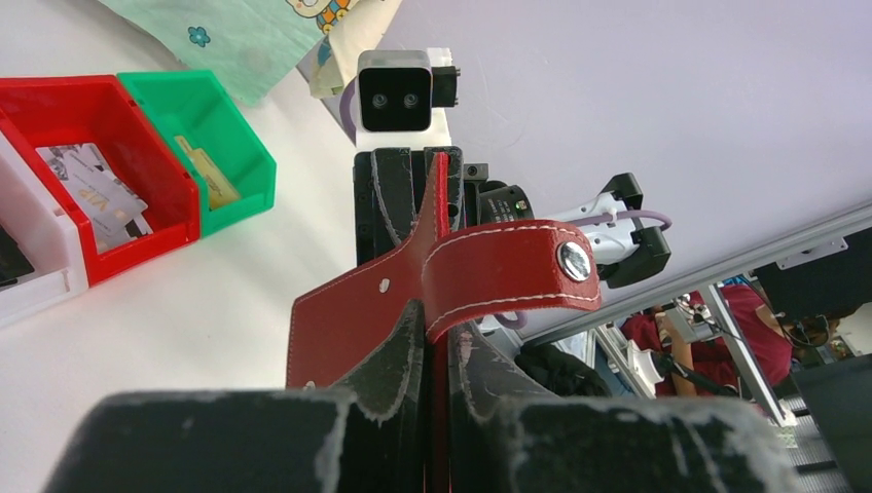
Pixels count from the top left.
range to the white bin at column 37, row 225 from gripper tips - 39 centimeters
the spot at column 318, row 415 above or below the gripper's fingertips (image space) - below
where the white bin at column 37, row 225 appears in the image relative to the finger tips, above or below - above
